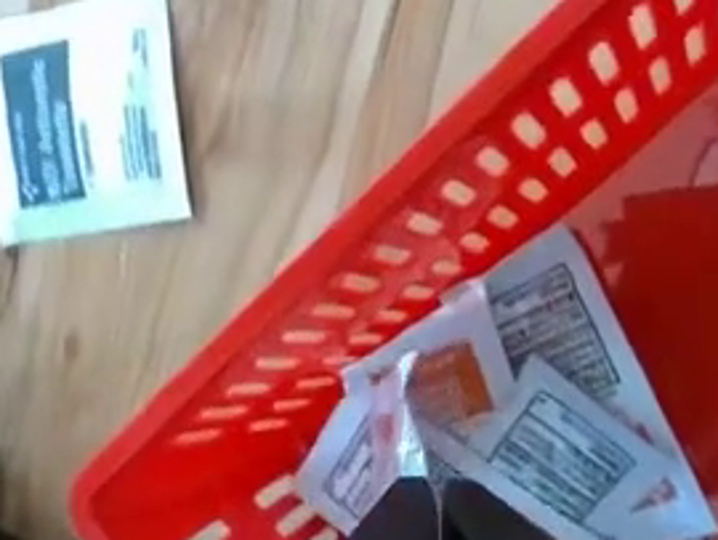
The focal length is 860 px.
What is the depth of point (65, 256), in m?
0.208
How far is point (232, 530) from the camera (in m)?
0.168
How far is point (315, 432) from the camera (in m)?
0.185
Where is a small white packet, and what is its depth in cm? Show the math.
Position in the image: (67, 65)
Opposite edges: (62, 7), (94, 231)
Span in pixels = √((94 − 62)² + (231 − 7)²) = 226 px
Actual span ≈ 5.2 cm
Depth = focal length × actual span / span in pixels = 860 × 5.2 / 226 = 19.8 cm
